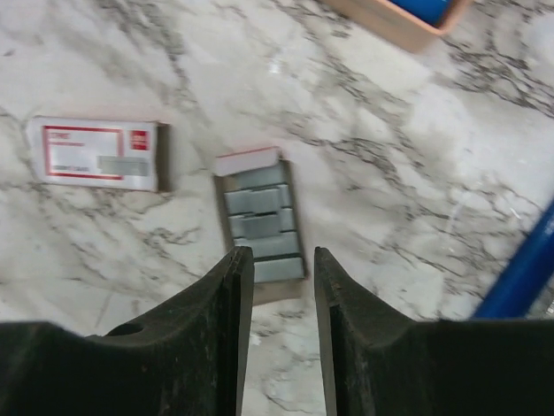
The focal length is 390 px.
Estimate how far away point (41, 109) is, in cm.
21.8
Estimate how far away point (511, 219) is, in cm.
20.9
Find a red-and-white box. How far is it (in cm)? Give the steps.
Location: (91, 152)
Opposite edges: (96, 186), (100, 120)
Span in pixels = √((100 − 96)² + (186 − 120)²) = 66 px
Real span ≈ 3.5 cm
Depth = focal length × real span ÷ span in pixels = 390 × 3.5 ÷ 66 = 20.7 cm
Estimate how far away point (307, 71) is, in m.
0.203
